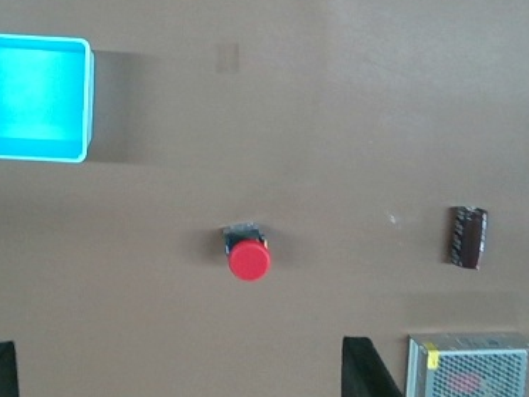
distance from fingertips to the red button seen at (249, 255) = 0.353 m.
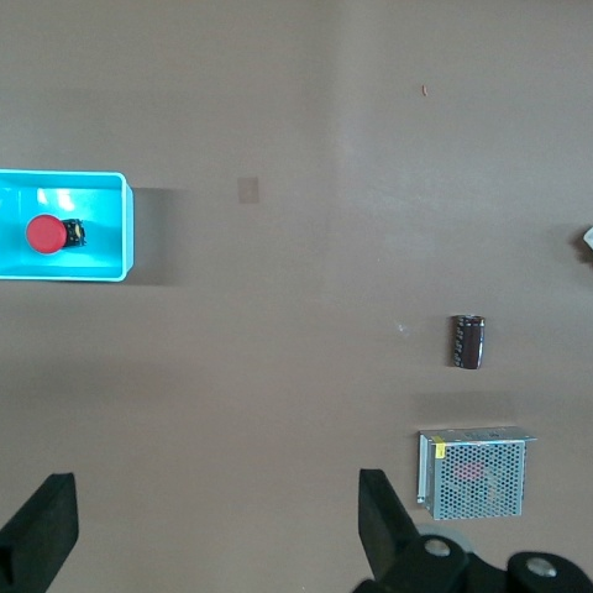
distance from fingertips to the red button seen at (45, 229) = 0.389 m.
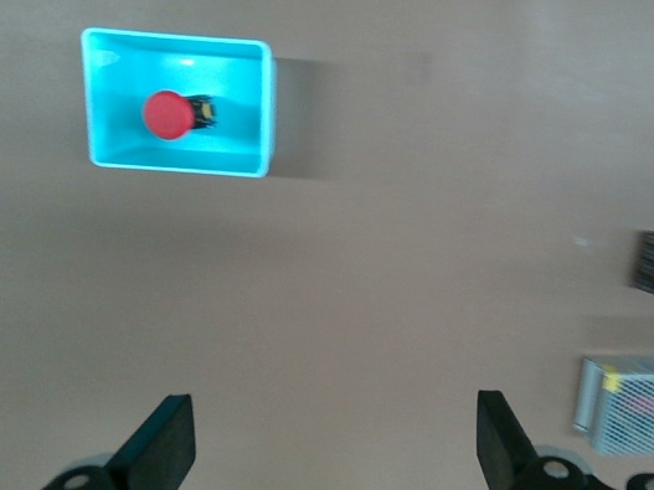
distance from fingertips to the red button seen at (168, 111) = 0.304 m.
